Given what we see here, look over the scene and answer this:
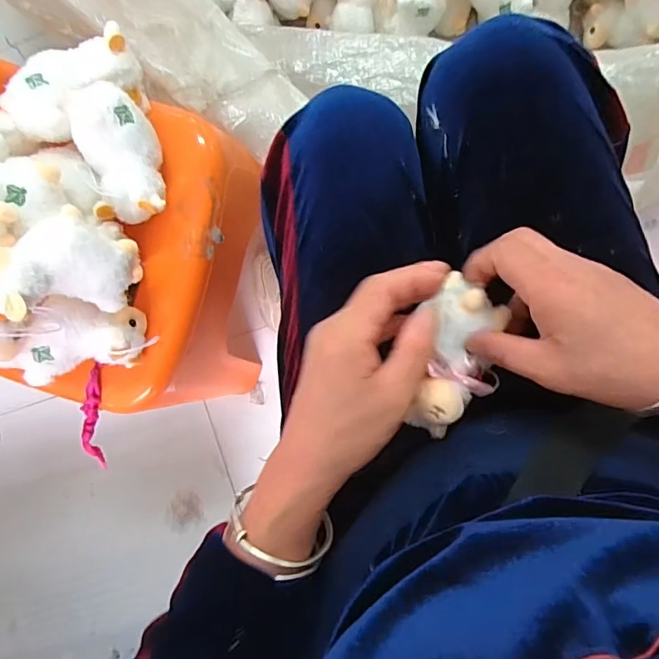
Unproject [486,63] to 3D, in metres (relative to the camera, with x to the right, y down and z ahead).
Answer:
(0.103, -0.174, 0.317)

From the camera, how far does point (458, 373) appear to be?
1.104 feet

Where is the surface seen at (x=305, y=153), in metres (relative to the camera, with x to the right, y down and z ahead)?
(-0.017, -0.129, 0.354)

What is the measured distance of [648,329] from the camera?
0.26 metres

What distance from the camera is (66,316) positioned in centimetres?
43.0

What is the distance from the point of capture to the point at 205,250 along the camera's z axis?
1.621 ft

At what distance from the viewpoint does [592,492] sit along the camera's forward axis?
0.29 meters

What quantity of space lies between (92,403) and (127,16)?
0.44 metres

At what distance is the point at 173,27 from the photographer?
56.8 cm

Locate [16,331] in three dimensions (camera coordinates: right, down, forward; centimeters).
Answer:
(-27.1, 0.2, 41.9)

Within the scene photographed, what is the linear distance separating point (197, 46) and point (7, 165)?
0.932 feet

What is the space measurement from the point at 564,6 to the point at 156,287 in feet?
2.21

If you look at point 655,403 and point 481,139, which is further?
point 481,139

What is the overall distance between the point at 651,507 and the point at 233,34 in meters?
0.65

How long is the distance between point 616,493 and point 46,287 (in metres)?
0.43

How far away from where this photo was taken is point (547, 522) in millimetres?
260

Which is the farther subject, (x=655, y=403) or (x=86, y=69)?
(x=86, y=69)

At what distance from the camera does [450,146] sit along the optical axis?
1.144ft

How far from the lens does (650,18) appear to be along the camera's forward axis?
25.67 inches

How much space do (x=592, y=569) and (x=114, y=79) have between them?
522mm

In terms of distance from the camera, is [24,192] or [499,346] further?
[24,192]

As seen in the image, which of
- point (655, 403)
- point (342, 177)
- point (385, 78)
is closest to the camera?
point (655, 403)

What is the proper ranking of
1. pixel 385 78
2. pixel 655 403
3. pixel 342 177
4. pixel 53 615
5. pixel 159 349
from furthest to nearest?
pixel 53 615, pixel 385 78, pixel 159 349, pixel 342 177, pixel 655 403
